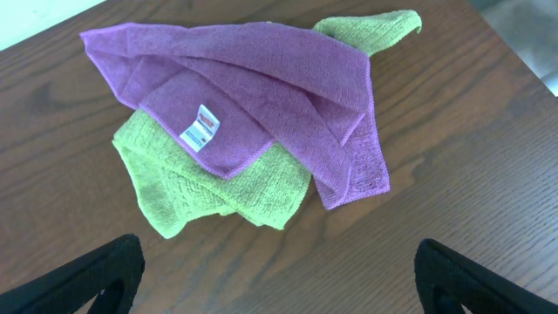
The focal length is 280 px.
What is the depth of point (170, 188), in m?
0.229
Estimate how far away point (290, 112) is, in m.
0.235
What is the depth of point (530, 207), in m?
0.259
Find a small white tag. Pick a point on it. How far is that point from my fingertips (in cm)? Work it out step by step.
Where the fingertips would meet: at (275, 259), depth ≈ 9.5 cm
Small white tag: at (198, 134), depth ≈ 22.7 cm
Forward = object depth - fingertip depth = 22.7 - 9.5 = 13.2 cm
Right of the fingertips ≈ -6.2 cm
Down from the fingertips ≈ -5.2 cm
Total distance = √(forward² + right² + down²) = √(13.2² + (-6.2)² + (-5.2)²) = 15.5 cm
